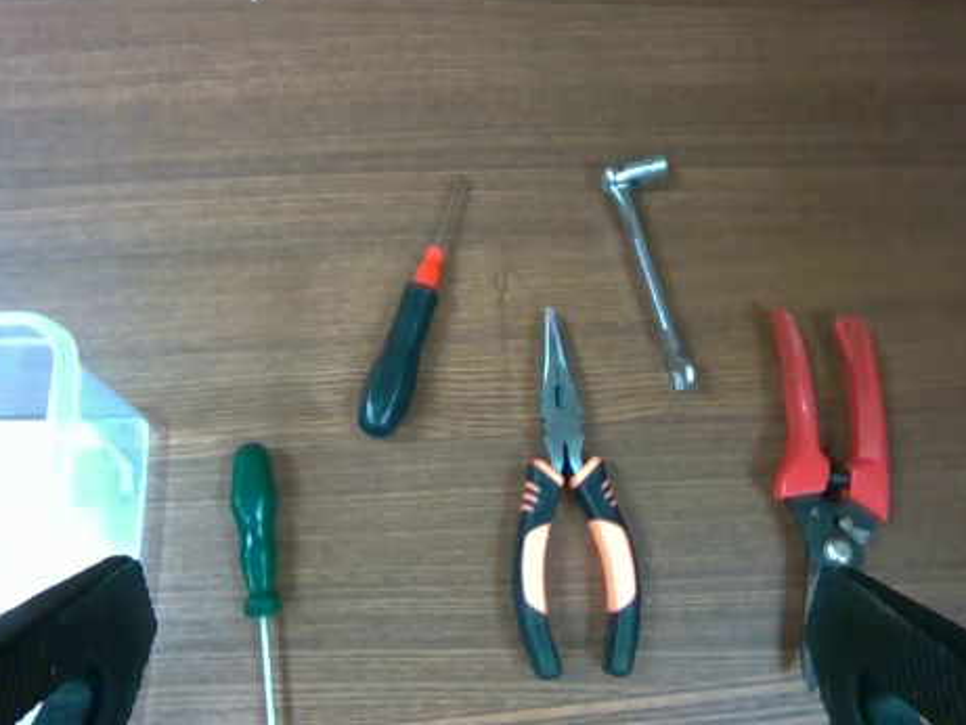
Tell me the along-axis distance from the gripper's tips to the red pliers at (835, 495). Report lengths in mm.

183 mm

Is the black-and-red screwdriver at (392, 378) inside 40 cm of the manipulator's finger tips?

yes

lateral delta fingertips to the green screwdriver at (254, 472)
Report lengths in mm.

left 98 mm

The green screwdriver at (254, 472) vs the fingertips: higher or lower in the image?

higher

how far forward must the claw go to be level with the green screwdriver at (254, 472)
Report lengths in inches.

6.8 in

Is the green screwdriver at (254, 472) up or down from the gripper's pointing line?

down

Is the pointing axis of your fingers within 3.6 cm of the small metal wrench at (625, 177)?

no

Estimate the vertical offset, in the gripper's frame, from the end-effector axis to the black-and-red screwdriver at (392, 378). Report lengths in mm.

down 72 mm

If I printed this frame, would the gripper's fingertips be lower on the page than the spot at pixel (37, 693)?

no

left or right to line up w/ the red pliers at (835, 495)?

right

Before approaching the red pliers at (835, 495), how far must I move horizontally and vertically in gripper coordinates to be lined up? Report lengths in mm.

right 162 mm, down 120 mm

